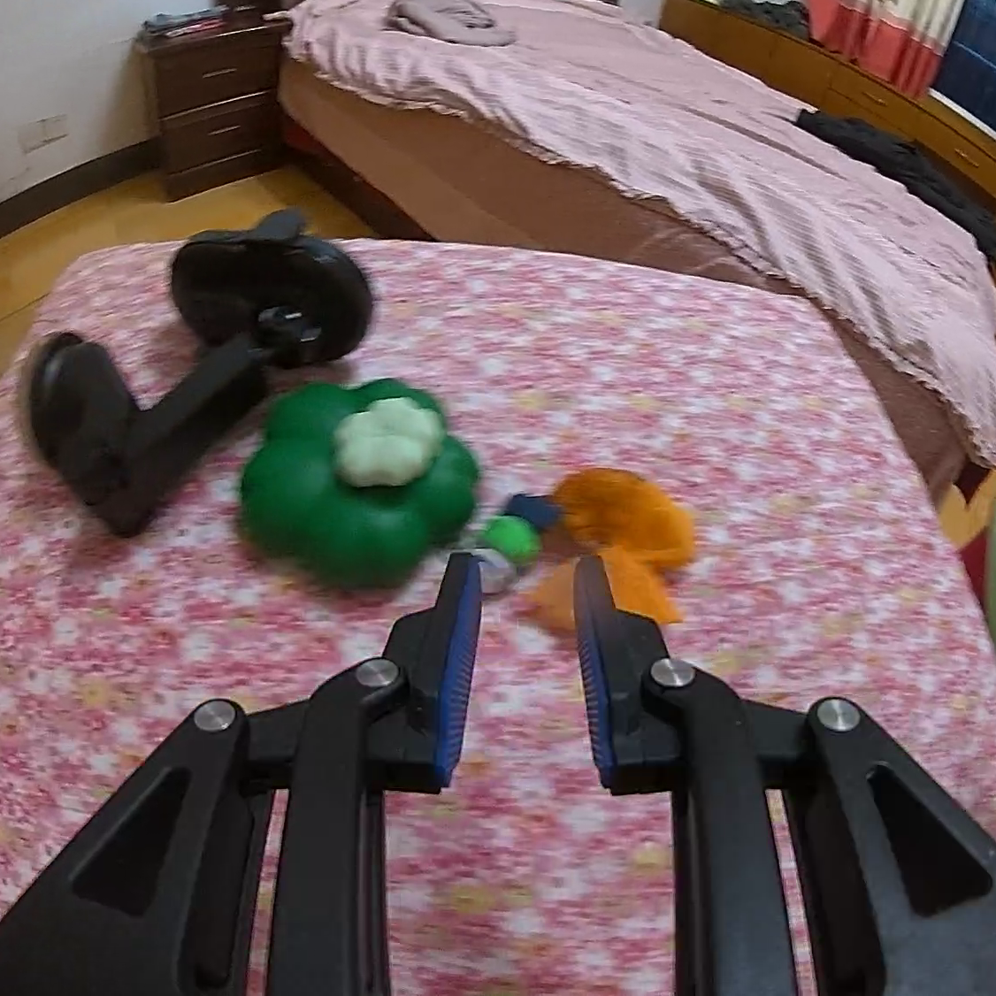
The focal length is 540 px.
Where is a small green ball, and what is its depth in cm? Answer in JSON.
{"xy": [514, 539], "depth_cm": 19.8}
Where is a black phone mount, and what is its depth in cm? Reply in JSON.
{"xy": [268, 294], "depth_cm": 21.5}
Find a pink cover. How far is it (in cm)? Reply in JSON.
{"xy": [558, 383], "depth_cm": 27.8}
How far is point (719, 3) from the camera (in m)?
2.353
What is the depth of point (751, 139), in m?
0.998
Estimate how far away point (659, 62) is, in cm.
147.8
